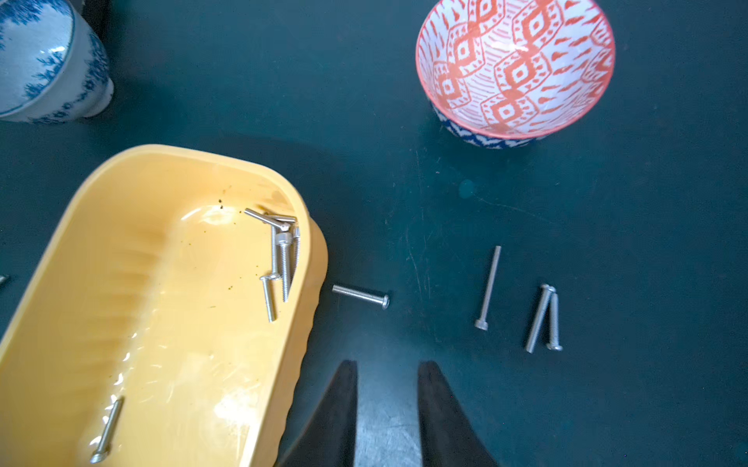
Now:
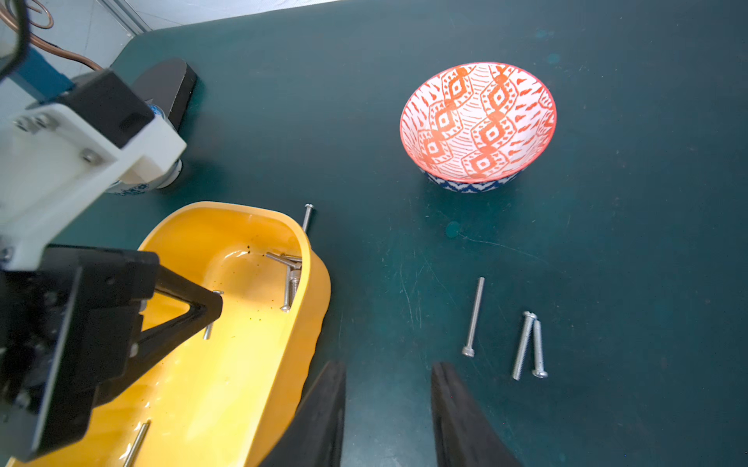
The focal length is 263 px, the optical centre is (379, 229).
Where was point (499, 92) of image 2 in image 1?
[538, 18]
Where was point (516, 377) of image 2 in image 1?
[529, 350]
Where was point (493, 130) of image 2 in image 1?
[522, 69]
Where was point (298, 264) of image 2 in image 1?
[287, 228]
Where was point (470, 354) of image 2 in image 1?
[483, 327]
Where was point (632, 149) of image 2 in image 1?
[670, 104]
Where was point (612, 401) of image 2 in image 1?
[619, 371]
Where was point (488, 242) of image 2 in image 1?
[506, 205]
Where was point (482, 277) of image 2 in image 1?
[498, 245]
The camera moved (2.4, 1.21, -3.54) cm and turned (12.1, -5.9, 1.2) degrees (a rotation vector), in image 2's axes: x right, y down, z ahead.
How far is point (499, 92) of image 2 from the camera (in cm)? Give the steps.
Match in image 1: (538, 18)
Lens distortion: small, but non-square pixels can throw off triangulation
Depth by eye ≈ 24.0 cm
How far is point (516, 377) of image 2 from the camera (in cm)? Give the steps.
Match in image 1: (529, 350)
Lens distortion: small, but non-square pixels can throw off triangulation
Depth by eye ≈ 17.9 cm
